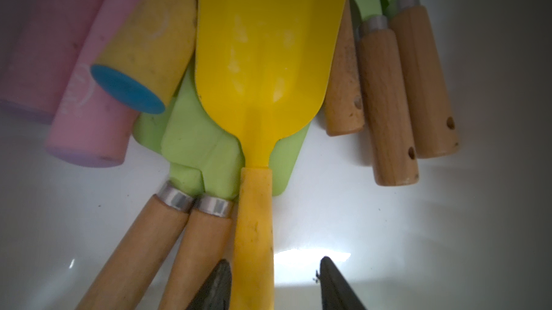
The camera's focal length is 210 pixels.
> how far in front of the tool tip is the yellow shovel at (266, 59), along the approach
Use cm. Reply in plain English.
The yellow shovel at (266, 59): 4.1 cm.
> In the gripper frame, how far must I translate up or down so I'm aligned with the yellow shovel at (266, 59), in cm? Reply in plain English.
Estimate: 8.1 cm up.
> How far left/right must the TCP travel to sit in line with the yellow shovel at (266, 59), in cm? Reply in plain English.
That's 0.4 cm left.
